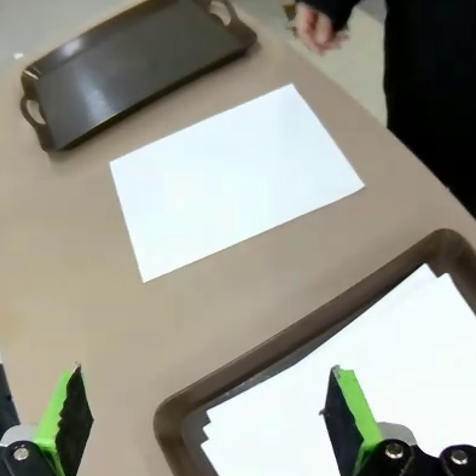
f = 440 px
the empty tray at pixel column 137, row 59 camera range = 724 mm.
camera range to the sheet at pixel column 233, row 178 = 561 mm.
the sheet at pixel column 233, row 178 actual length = 296 mm.
